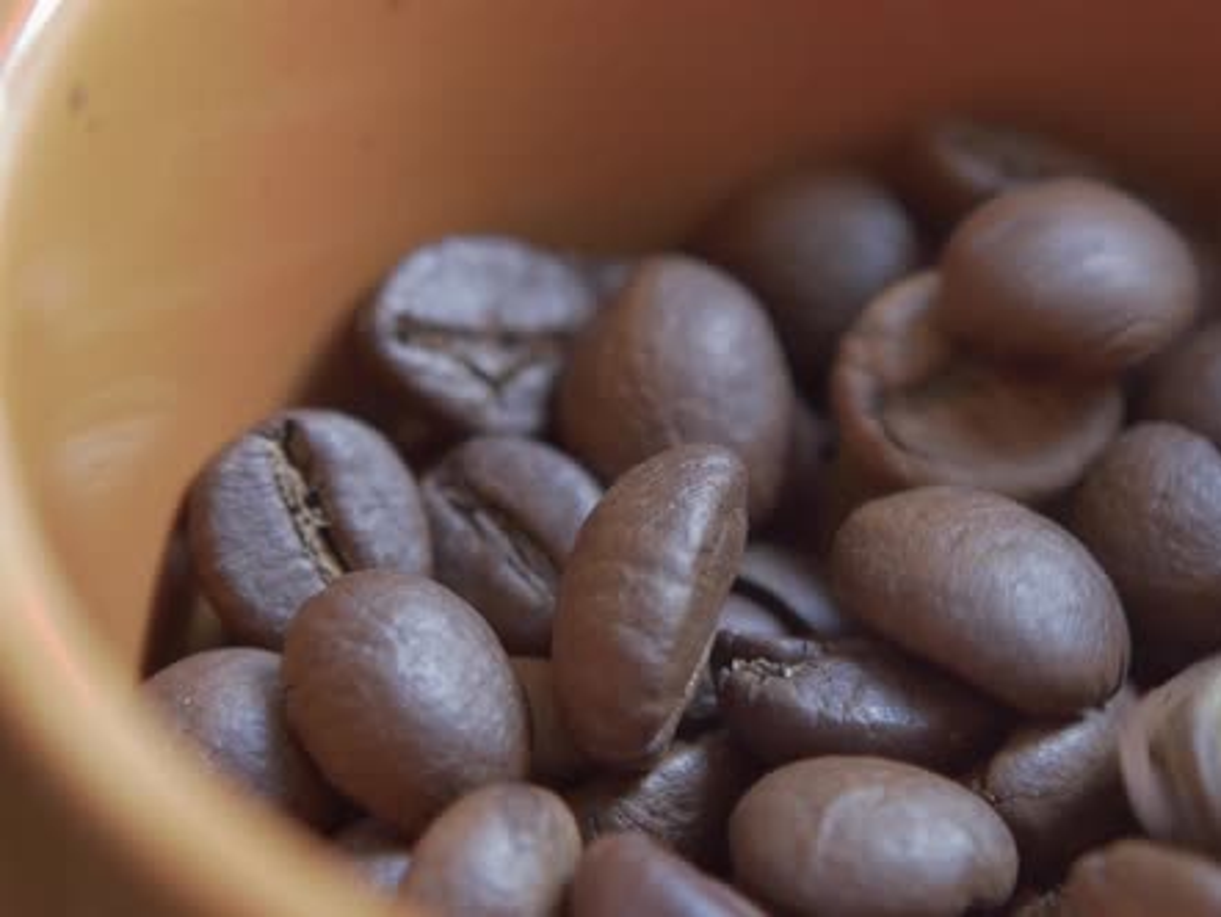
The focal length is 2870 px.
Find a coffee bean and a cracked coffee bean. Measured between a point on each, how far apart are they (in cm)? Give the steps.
Coffee bean: at (647, 600), depth ≈ 9.5 cm
Cracked coffee bean: at (846, 702), depth ≈ 9.9 cm
Difference in the image plane ≈ 0.8 cm
Depth difference = 9.9 - 9.5 = 0.4 cm
Distance = √(difference in the image plane² + depth difference²) = √(0.8² + 0.4²) = 0.9 cm
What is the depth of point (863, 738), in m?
0.10
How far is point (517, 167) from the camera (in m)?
0.12
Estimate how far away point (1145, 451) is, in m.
0.11
